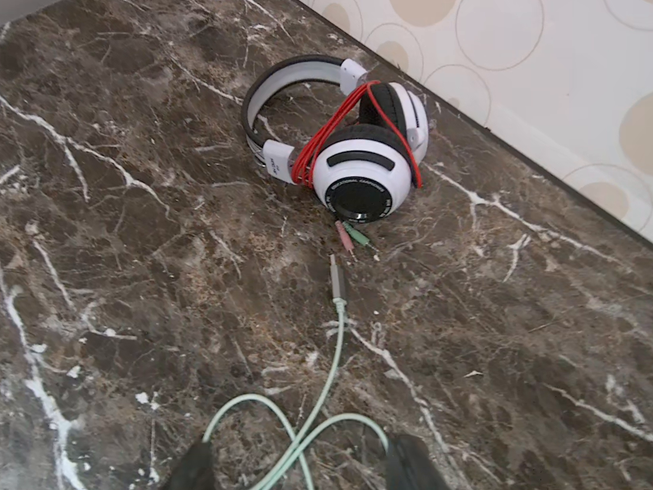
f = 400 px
- For alignment with the black ear cup @ (x=384, y=92), how should the TCP move across and up or down in its own frame? Reply in plain English.
- 0.086 meters to the right and 0.022 meters up should do it.
- Figure out the distance from the fingertips to the white headset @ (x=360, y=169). Reply in plain English.
- The white headset is 0.293 meters away.
- Tell me the along-axis distance from the gripper's tips to the black ear cup @ (x=384, y=92). Reply in plain English.
- About 0.353 meters.
